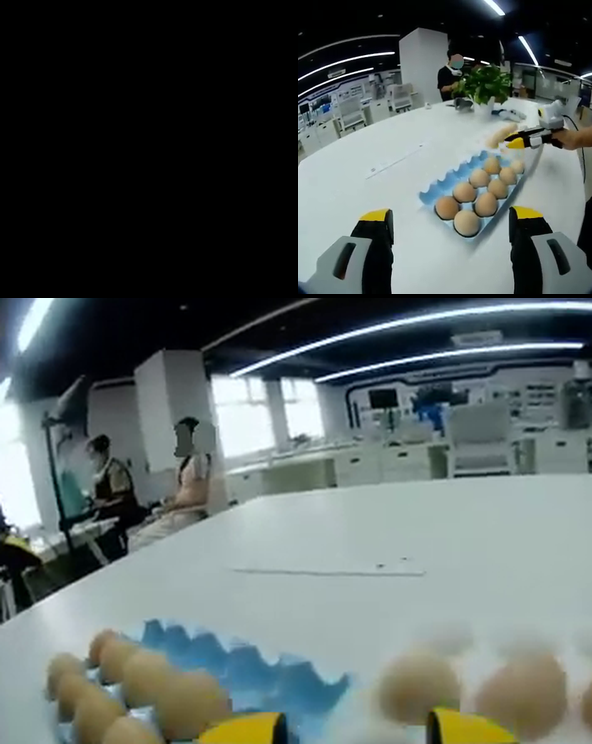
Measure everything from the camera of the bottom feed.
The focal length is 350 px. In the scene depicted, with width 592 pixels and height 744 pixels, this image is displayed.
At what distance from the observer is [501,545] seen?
369mm

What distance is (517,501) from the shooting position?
0.533 m

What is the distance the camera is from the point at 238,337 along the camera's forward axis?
4401 mm

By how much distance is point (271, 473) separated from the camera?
3265 millimetres

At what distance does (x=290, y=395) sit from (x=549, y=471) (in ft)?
15.804

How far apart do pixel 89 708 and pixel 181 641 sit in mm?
120

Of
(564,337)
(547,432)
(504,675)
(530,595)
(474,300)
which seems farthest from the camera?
(564,337)

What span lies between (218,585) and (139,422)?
504.6 cm

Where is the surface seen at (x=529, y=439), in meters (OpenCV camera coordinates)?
(1.525, -0.585, 1.929)

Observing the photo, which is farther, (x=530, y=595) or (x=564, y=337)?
(x=564, y=337)

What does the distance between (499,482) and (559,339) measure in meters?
5.989

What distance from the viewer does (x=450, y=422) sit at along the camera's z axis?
6.949ft

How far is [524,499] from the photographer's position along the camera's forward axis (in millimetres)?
530

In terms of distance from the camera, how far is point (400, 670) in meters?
0.148

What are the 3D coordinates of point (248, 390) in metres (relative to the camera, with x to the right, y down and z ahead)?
(-0.880, -2.237, 5.777)

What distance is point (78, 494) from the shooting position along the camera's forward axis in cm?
162.2

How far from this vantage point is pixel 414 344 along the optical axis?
5198 millimetres

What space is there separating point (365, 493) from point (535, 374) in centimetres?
625.0

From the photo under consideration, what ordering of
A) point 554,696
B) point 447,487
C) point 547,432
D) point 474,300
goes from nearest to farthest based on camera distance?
point 554,696
point 447,487
point 547,432
point 474,300

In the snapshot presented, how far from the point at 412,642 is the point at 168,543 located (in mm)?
696

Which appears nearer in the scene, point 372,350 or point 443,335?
point 443,335

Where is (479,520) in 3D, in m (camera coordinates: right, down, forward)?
(0.276, -0.005, 0.482)

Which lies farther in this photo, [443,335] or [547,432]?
[443,335]
